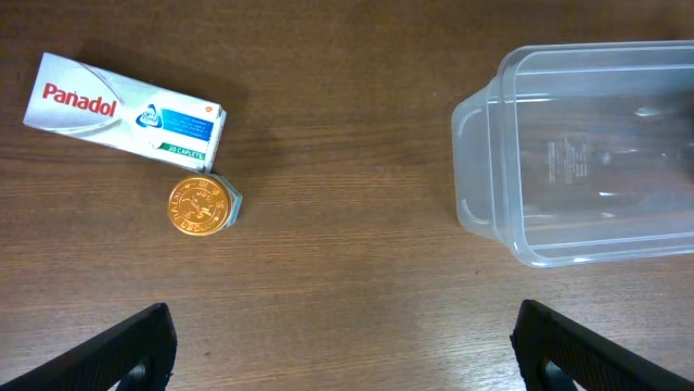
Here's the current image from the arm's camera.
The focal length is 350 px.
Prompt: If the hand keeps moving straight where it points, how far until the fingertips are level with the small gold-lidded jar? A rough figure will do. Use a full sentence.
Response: The approach-axis offset between the TCP and the small gold-lidded jar is 0.13 meters.

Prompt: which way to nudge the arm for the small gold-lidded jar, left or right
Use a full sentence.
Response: To line up with the small gold-lidded jar, the gripper must shift left.

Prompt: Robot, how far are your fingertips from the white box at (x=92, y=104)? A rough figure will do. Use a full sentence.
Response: The gap from the gripper tips to the white box is around 0.25 meters.

